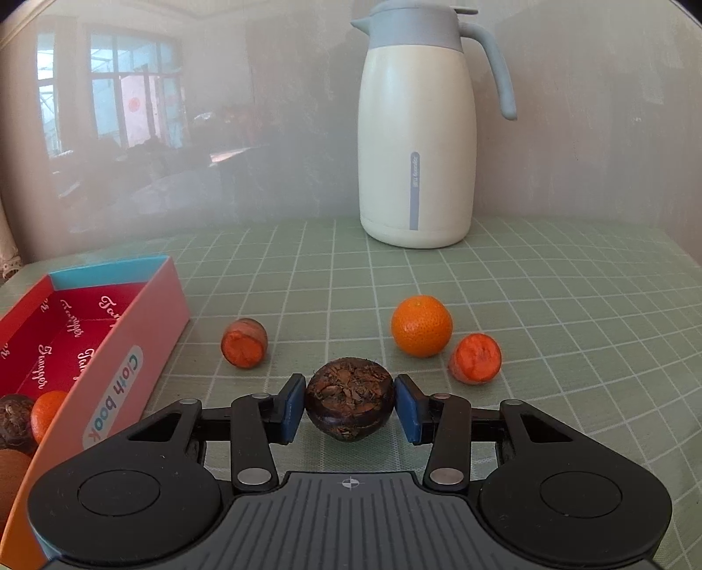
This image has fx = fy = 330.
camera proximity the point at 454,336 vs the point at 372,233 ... The point at 454,336.
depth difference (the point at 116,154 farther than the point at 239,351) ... 7 in.
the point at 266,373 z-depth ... 8 in.
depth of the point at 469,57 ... 12 in.
